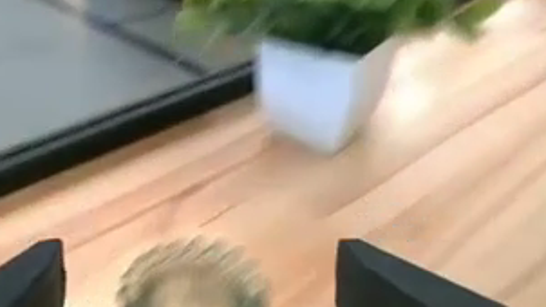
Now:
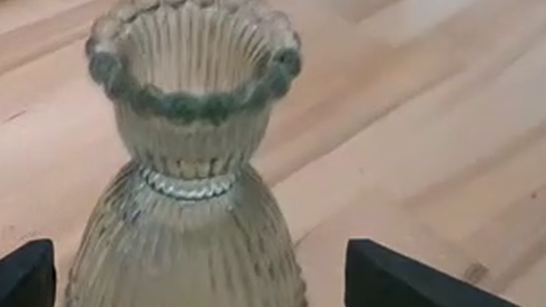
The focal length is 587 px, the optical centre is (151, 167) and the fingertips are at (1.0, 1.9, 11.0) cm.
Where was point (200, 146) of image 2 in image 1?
out of view
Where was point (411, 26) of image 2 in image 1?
[372, 218]
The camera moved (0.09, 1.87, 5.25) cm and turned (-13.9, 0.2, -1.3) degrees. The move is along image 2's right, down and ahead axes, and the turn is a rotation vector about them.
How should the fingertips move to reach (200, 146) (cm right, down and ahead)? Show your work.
Same point in image 1: out of view, so can't triangulate
Estimated depth ≈ 10.8 cm
Right of the camera = (x − centre x) × depth / focal length = (200 − 151) × 10.8 / 587 = 0.9 cm
Down from the camera = (y − centre y) × depth / focal length = (146 − 167) × 10.8 / 587 = -0.4 cm
Offset = (right, down, depth) − fingertips = (0.9, -0.4, 10.8) − (1.0, 1.9, 11.0) = (-0.1, -2.3, -0.2) cm
Between the fingers? no
